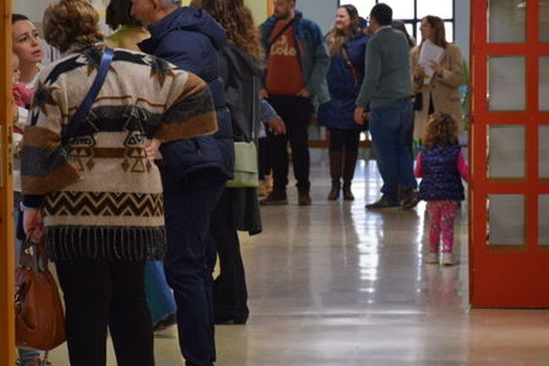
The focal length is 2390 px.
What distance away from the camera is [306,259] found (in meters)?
14.3

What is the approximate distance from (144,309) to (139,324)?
0.06m

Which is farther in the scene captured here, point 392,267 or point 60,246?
point 392,267

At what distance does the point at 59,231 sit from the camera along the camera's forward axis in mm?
7341

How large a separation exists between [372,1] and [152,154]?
28044 millimetres

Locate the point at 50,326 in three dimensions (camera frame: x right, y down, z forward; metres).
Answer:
(-0.74, 0.47, 7.93)

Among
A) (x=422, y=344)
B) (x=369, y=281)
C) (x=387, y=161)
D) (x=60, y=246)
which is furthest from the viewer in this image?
(x=387, y=161)

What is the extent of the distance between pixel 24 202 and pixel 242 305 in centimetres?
328

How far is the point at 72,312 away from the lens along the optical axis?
755 cm

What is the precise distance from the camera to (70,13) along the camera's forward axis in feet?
25.2

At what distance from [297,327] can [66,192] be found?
3444 millimetres

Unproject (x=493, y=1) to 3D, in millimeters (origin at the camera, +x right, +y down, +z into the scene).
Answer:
(1025, -847, 11186)

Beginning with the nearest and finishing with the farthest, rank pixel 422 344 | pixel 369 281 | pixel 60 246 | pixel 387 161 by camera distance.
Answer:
pixel 60 246 → pixel 422 344 → pixel 369 281 → pixel 387 161

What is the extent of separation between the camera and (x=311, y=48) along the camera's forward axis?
61.3ft

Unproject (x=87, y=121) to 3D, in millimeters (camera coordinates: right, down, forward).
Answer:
(-567, -186, 7292)

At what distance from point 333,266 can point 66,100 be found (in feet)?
21.8

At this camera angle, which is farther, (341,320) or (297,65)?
(297,65)

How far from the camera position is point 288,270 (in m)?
13.6

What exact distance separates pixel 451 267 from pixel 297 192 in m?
6.91

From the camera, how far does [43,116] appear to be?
724 cm

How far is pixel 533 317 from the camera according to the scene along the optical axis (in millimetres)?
10936

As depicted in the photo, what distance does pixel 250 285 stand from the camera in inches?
501
